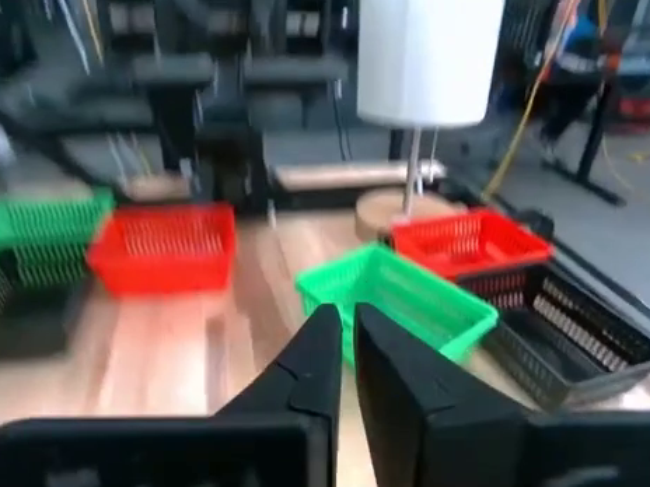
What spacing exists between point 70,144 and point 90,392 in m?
0.730

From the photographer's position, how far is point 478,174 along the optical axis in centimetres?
323.6

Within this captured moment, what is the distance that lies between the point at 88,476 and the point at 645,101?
16.362 ft

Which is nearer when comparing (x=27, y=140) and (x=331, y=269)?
(x=331, y=269)

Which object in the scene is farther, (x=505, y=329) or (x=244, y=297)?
(x=244, y=297)

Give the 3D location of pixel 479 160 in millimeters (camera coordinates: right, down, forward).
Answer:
(1143, -618, 3402)

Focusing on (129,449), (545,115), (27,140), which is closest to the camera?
(129,449)

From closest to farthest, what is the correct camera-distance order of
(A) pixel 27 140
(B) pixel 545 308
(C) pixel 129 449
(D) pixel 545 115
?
1. (C) pixel 129 449
2. (B) pixel 545 308
3. (A) pixel 27 140
4. (D) pixel 545 115

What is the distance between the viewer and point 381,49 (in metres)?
0.503

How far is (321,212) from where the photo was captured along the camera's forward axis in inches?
27.48

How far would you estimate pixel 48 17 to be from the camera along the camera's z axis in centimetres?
298.8

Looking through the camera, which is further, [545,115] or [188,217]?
[545,115]

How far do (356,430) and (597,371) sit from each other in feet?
0.782

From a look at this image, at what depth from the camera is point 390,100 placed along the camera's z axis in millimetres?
515

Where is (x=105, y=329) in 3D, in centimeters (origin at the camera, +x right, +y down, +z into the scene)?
(-22.2, 8.7, 44.5)

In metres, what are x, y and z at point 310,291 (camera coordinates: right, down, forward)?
(-0.014, 0.046, 0.429)

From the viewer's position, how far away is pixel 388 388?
0.243ft

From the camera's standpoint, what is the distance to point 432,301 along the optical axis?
436 mm

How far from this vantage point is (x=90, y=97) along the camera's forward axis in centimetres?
99.2

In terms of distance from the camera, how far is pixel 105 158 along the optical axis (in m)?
0.971

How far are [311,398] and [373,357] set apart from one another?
0.079 ft

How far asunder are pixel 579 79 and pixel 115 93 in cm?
254.3

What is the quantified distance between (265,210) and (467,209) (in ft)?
1.057
